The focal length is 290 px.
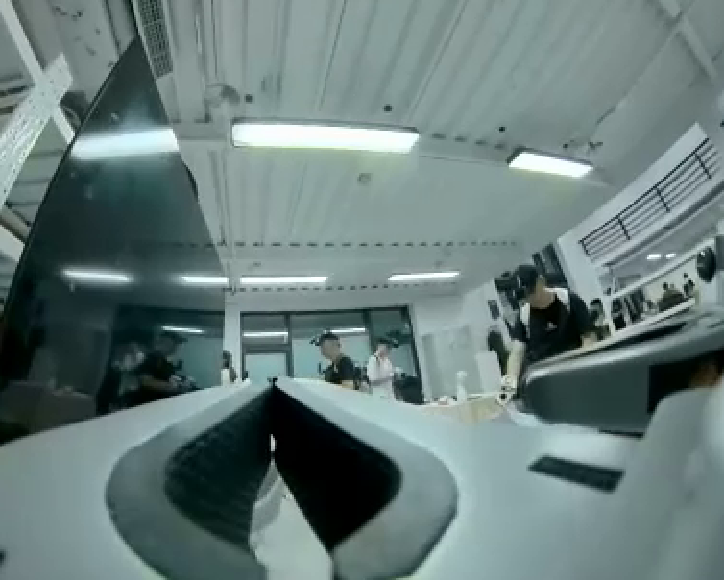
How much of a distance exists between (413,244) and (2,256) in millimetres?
4198

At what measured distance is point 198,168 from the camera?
1970 millimetres

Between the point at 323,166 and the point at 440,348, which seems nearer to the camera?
the point at 323,166

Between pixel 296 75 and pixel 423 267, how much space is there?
3.878 meters

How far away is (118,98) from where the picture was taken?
0.258m

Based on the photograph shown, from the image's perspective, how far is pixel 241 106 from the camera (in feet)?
5.055

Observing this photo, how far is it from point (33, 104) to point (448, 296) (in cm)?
629.4

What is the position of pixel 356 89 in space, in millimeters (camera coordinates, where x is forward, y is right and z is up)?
(1664, 35, 1303)

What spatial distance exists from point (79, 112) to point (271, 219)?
6.996ft

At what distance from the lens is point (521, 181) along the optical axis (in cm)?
318.4

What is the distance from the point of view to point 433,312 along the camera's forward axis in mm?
5799

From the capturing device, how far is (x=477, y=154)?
7.790 feet

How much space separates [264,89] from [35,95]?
1.446m

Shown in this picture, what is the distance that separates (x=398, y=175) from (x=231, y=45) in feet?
6.129

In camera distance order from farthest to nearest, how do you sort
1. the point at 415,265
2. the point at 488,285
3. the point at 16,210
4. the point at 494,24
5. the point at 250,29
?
the point at 488,285 → the point at 415,265 → the point at 494,24 → the point at 250,29 → the point at 16,210

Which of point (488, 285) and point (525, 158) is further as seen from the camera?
point (488, 285)

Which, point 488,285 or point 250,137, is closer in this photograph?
point 250,137

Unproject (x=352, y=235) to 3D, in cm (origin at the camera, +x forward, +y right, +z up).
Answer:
(358.9, -10.3, 66.8)

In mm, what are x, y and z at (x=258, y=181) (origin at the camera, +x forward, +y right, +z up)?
(2314, -883, 955)

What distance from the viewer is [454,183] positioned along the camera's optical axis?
9.742 ft

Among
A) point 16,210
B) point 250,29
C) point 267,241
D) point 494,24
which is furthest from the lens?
point 267,241

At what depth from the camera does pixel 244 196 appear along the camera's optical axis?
8.120ft

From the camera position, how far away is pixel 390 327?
5.496 m
